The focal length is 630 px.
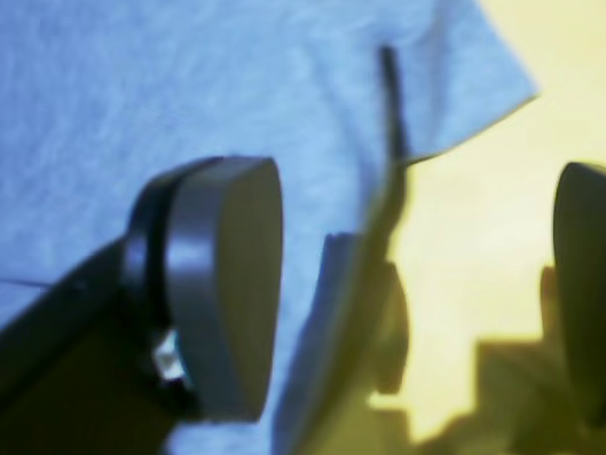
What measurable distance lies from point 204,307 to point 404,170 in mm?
162

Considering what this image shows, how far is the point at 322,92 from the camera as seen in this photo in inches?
9.25

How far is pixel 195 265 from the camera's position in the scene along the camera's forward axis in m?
0.084

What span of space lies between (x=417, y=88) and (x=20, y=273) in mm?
155

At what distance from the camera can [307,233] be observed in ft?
0.743

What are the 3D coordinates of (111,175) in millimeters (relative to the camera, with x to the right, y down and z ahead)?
(-67, -19, 241)

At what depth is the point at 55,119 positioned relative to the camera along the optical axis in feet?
0.813

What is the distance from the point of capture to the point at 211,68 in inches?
9.64

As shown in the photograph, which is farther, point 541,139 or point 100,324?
point 541,139

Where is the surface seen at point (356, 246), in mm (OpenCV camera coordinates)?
(20, 7, 224)

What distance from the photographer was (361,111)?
231 millimetres

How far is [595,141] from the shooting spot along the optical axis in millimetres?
234

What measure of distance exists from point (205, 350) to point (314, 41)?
6.86 inches

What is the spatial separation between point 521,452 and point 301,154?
132 mm

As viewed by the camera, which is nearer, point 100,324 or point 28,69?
point 100,324

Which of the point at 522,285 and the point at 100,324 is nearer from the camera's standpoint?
the point at 100,324

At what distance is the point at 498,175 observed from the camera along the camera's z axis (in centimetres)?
23.3

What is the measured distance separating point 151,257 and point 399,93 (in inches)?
6.76

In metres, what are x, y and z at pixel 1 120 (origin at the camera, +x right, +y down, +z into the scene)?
(-0.107, -0.039, 0.249)

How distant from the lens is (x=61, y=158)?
0.244 meters
